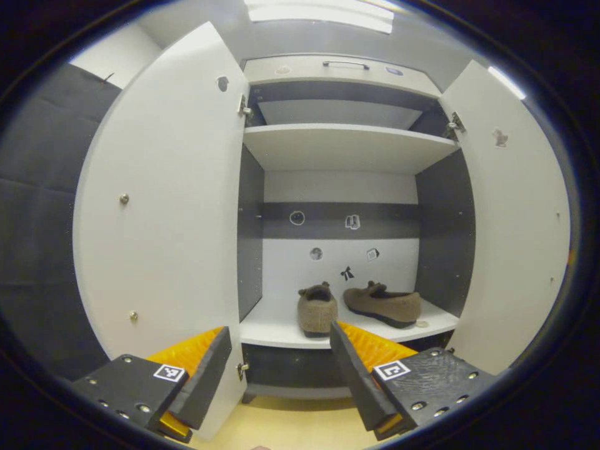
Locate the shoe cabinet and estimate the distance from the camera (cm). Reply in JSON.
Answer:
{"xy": [342, 147], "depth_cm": 44.9}

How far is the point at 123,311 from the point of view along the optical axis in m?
0.09

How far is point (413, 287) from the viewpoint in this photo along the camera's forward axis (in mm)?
584

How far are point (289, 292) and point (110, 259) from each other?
1.823ft

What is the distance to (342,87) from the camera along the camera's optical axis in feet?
1.27

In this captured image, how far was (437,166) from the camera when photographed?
452 mm

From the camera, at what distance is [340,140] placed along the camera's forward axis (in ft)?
1.36

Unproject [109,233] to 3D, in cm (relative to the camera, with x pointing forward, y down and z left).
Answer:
(9.1, 0.6, 13.1)

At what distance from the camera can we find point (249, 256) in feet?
1.54

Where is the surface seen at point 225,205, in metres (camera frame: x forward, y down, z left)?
(0.285, -0.034, 0.112)

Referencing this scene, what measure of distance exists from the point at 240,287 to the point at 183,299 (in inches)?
9.53

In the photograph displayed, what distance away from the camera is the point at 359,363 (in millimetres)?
81

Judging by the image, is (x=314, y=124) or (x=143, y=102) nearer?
(x=143, y=102)

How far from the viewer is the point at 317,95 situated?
430 millimetres

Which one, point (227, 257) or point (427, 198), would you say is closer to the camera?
point (227, 257)

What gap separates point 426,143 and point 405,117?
0.698 feet

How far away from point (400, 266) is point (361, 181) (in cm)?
34.2

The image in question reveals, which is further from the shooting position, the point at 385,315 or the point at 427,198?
the point at 427,198
